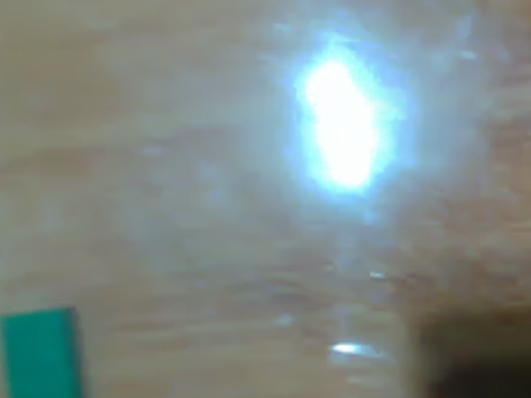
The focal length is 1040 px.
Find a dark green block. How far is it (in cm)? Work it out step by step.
Pixel: (42, 360)
Opposite edges: (7, 378), (80, 368)
Apparent size = sqrt((80 - 7)^2 + (378 - 368)^2) = 74 px
Real size: about 1.8 cm
Depth = focal length * real size / apparent size = 1040 * 1.8 / 74 = 25.3 cm
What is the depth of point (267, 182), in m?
0.273
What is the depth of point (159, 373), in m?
0.274
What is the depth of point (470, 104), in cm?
27.4
